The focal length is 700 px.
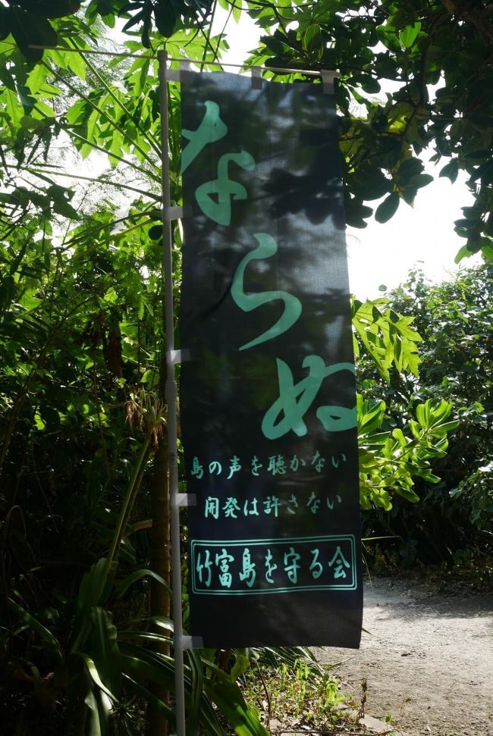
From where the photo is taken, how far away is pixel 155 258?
2.58 m

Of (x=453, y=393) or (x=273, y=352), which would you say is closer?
(x=273, y=352)

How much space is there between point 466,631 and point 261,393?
14.2 ft

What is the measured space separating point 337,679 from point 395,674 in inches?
17.8

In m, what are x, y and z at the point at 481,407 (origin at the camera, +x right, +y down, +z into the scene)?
(2.04, 0.34, 6.04)

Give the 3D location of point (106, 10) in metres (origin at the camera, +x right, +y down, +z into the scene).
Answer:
(-0.41, -1.06, 2.06)

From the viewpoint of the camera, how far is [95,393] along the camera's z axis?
252 centimetres

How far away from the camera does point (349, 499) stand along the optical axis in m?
1.80

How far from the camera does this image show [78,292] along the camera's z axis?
2500 mm

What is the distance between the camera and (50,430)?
8.79 feet

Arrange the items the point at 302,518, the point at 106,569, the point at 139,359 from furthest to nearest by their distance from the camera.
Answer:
the point at 139,359
the point at 106,569
the point at 302,518

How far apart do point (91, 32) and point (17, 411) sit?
4.66 feet

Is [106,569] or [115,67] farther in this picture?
[115,67]

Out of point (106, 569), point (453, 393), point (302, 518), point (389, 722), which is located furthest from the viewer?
point (453, 393)

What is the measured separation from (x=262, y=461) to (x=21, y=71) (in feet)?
5.05

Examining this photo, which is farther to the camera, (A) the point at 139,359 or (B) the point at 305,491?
(A) the point at 139,359

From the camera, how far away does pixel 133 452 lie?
2756 mm

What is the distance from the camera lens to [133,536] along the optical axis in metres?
2.96

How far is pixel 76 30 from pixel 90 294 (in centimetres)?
92

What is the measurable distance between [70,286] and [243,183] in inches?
34.5

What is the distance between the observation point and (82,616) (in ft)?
7.07

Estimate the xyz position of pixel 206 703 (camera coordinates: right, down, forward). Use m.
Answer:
(-0.13, 1.06, 2.19)

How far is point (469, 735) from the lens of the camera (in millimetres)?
3381
